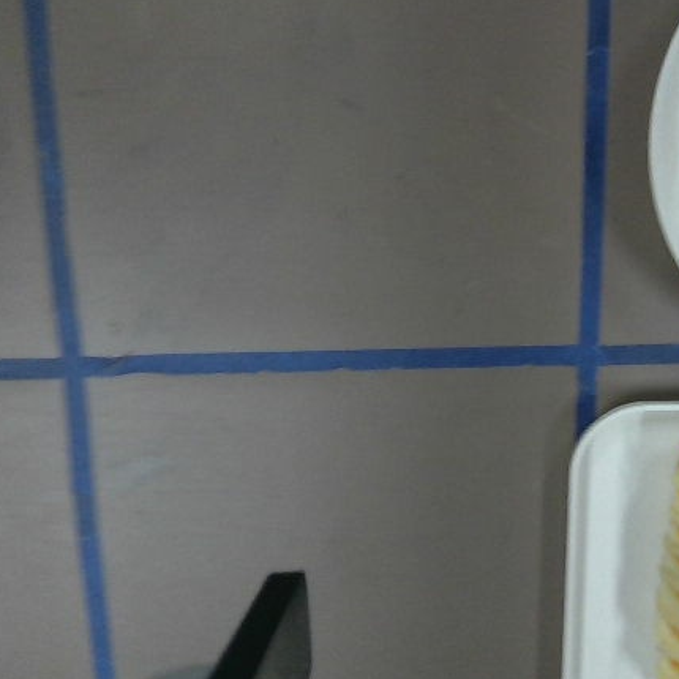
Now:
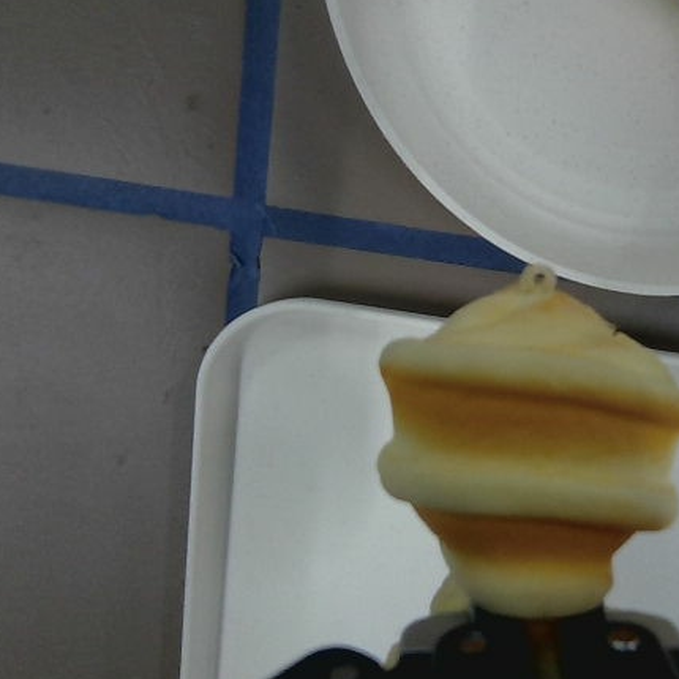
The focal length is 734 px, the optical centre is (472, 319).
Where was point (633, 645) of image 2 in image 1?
on the gripper
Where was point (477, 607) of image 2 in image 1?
on the gripper
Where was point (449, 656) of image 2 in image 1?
on the gripper
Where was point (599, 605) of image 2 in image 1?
on the gripper
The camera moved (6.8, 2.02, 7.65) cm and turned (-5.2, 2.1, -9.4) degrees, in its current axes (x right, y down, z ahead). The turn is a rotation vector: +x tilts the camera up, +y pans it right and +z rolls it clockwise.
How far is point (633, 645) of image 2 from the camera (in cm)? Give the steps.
In image 1: it moves with the camera, so can't triangulate
Depth ≈ 11.2 cm
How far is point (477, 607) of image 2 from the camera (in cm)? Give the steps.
In image 1: it moves with the camera, so can't triangulate
Depth ≈ 12.7 cm
